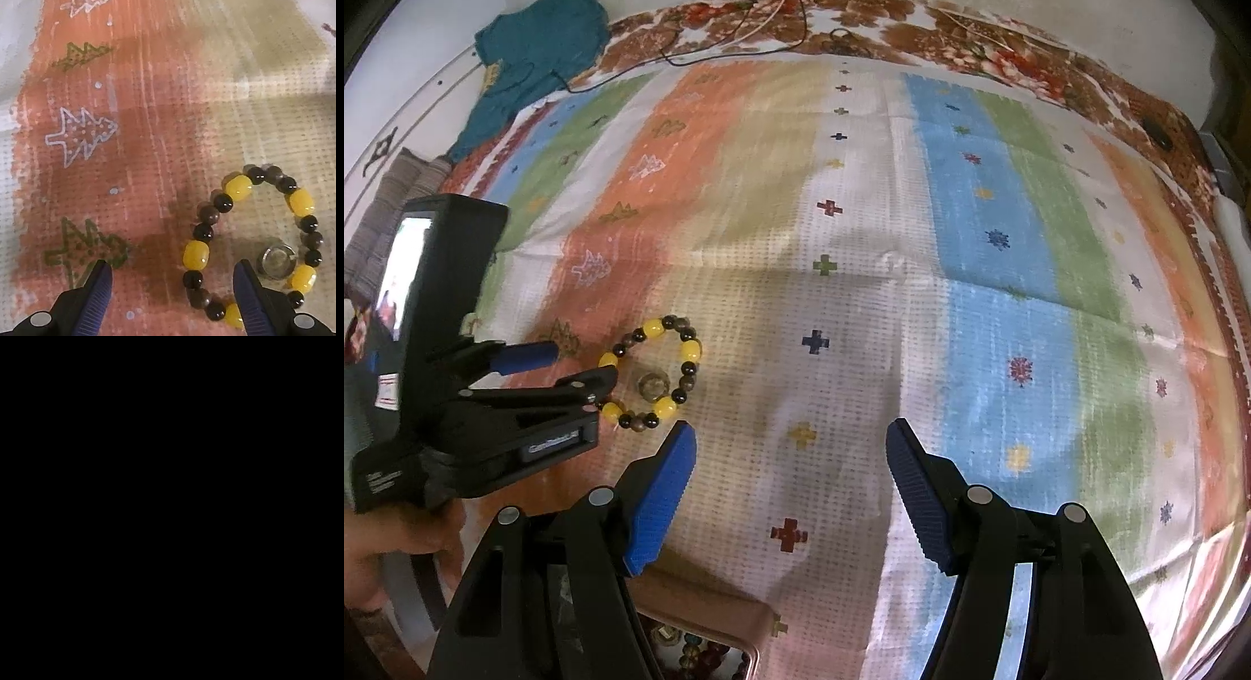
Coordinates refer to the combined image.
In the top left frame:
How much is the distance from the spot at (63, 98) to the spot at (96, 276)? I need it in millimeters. 111 mm.
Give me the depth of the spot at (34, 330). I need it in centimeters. 6.5 cm.
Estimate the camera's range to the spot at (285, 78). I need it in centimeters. 16.3 cm.
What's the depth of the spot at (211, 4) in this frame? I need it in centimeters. 19.2 cm.
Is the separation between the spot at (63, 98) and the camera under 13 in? Yes.
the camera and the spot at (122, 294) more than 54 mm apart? Yes.
